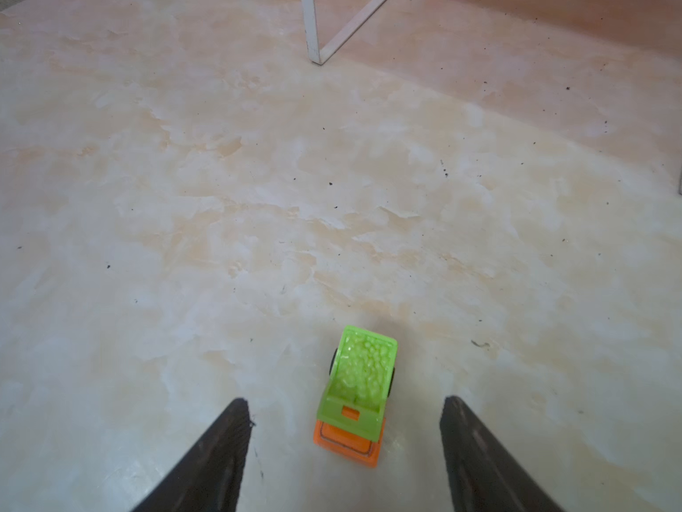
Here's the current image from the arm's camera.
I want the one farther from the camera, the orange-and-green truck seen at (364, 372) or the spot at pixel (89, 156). the spot at pixel (89, 156)
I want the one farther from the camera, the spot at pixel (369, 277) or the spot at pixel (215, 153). the spot at pixel (215, 153)
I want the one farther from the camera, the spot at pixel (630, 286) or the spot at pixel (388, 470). the spot at pixel (630, 286)
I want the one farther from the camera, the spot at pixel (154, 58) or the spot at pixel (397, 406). the spot at pixel (154, 58)
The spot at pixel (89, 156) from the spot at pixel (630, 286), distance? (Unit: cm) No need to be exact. about 37 cm
